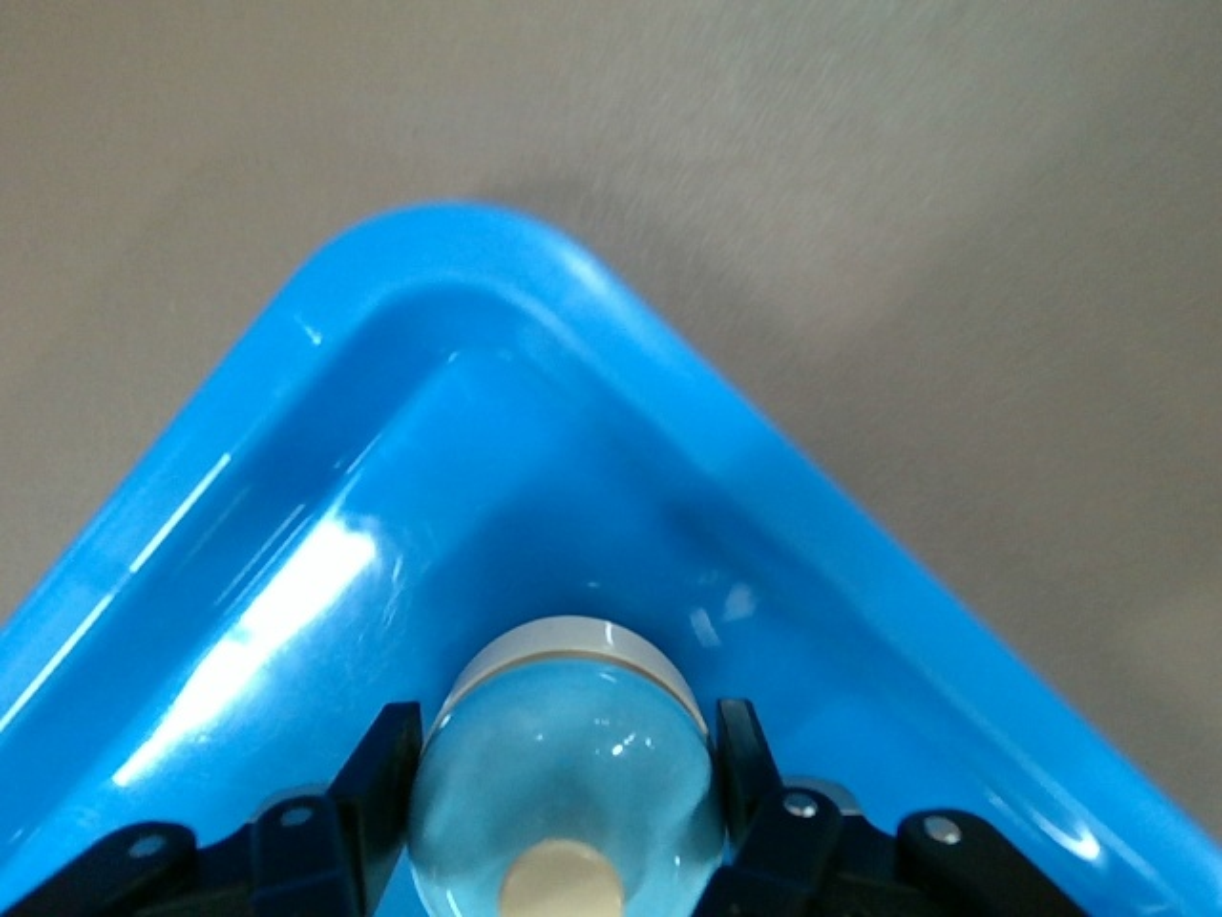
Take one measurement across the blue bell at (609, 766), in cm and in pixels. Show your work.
Physical size ~ 5.2 cm
Edges: (419, 766), (713, 766)
Size in the image = 713 - 419 = 294 px
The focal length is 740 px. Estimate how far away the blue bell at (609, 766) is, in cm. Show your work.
Depth = focal length * physical size / size in the image = 740 * 5.2 / 294 = 13.1 cm
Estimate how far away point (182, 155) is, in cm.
14.7
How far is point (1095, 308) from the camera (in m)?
0.152
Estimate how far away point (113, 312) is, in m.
0.152
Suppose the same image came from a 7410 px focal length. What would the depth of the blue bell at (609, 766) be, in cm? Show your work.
Depth = focal length * physical size / size in the image = 7410 * 5.2 / 294 = 131.1 cm
